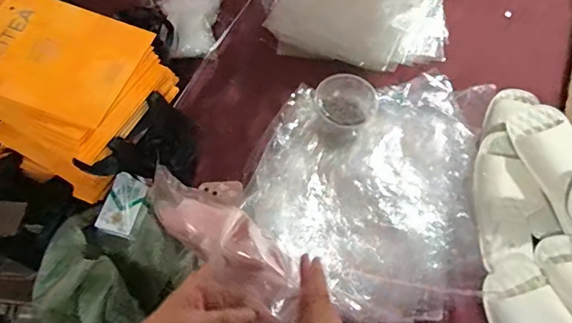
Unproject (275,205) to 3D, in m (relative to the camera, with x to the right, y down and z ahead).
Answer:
(-0.017, 0.073, 0.759)

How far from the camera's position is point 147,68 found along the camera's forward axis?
2.470ft

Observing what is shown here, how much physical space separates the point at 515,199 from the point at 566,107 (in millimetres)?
260

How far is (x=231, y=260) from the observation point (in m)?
0.42

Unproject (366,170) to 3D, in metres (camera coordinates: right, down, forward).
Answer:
(0.143, 0.016, 0.804)

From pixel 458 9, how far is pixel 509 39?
125 mm

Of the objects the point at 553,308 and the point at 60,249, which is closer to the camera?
the point at 553,308

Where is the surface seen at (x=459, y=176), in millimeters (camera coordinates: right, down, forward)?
(295, 26, 773)

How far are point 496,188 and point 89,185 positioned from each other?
69.9cm

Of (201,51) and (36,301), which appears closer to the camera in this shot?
(36,301)

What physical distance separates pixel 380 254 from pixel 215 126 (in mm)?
401

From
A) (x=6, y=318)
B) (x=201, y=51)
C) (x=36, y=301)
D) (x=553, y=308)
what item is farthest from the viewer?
(x=6, y=318)

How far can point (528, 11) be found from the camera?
998mm

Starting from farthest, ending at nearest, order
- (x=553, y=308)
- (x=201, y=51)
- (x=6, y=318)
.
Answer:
1. (x=6, y=318)
2. (x=201, y=51)
3. (x=553, y=308)

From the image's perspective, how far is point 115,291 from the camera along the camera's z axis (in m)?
0.75

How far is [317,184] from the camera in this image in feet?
2.58

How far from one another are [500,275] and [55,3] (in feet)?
2.85

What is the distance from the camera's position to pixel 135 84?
2.430ft

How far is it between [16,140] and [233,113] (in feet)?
1.28

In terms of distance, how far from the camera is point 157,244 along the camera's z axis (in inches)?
31.56

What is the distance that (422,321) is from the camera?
0.69 metres

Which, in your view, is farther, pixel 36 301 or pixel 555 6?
pixel 555 6

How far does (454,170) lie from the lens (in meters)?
0.78
